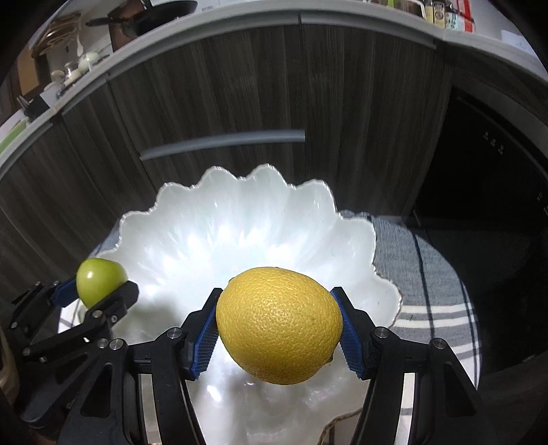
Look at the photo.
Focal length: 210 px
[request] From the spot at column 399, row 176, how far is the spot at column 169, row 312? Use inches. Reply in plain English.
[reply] Measured point to point, the spot at column 399, row 176 and the spot at column 169, row 312 are 28.4in apart.
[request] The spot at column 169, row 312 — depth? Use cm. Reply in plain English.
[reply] The camera is separated from the spot at column 169, row 312 by 19.4cm.
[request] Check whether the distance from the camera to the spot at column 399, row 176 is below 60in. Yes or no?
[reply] yes
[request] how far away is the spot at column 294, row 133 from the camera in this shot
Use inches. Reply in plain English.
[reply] The depth of the spot at column 294, row 133 is 21.3in.
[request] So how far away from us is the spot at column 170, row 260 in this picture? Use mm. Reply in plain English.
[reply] Seen from the camera, the spot at column 170, row 260 lies at a depth of 225mm.
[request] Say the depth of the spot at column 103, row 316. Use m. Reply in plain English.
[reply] The distance between the lens and the spot at column 103, row 316 is 0.087m.
